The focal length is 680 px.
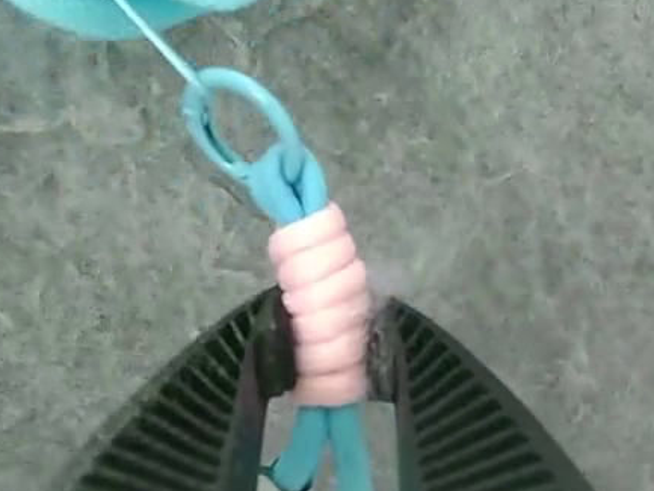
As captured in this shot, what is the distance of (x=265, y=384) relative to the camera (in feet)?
0.39

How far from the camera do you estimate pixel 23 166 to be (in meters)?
0.25

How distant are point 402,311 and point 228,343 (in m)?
0.03

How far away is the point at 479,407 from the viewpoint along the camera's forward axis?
0.335 ft

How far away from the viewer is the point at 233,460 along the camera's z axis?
0.314 feet

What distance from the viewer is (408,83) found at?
10.71 inches

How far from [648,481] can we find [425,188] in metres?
0.17

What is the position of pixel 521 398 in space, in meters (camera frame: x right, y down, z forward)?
(0.083, 0.065, 0.289)

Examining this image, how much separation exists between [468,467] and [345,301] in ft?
0.15

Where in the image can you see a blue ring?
[240, 123]

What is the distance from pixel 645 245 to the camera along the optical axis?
298 mm

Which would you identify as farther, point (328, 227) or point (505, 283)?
point (505, 283)

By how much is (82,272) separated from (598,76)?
0.23 m

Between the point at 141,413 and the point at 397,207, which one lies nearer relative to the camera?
the point at 141,413

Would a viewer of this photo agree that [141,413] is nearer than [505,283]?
Yes

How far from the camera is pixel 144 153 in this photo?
255mm

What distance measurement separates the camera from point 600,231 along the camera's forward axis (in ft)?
0.96

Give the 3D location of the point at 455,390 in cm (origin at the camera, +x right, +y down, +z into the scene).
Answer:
(2.0, 2.3, 10.7)
